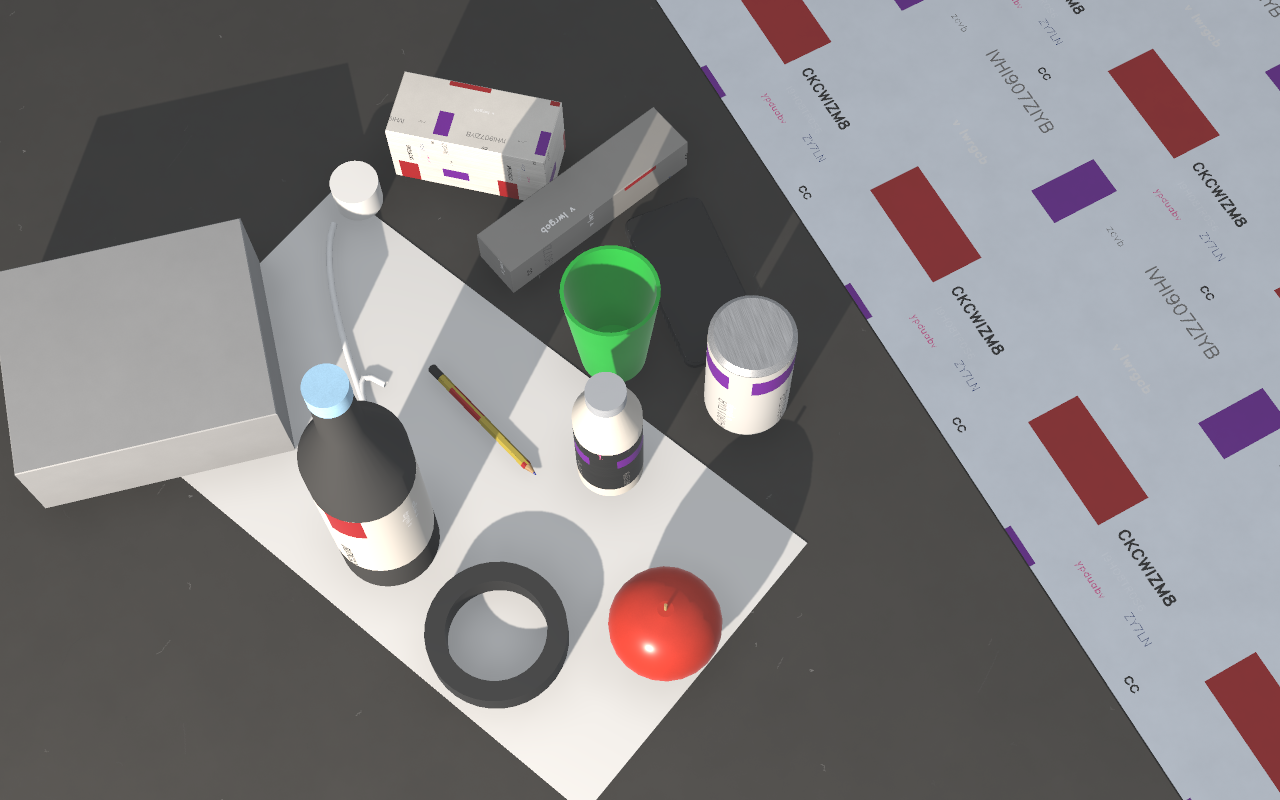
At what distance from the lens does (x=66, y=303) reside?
1405mm

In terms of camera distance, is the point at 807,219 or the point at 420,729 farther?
the point at 807,219

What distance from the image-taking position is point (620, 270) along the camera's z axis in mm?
1401

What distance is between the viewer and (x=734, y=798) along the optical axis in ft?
4.373

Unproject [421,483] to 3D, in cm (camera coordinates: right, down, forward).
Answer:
(-15.4, 5.9, 129.9)

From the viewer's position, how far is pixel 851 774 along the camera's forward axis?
133.9 cm

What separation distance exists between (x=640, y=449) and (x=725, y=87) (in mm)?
1143

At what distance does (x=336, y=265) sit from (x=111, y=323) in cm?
19.2

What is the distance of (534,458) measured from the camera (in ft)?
4.706

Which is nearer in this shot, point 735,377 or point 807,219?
point 735,377

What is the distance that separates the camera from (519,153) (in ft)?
4.784

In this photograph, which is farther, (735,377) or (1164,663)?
(1164,663)

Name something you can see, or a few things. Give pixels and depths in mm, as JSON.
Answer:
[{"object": "box", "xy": [140, 364], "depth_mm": 1385}]

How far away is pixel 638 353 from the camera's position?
4.626 feet

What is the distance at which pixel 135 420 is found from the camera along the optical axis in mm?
1368

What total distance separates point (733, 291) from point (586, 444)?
221 millimetres

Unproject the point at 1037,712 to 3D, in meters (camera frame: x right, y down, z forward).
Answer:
(0.293, 0.230, 1.355)

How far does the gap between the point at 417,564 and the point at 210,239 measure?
0.302m
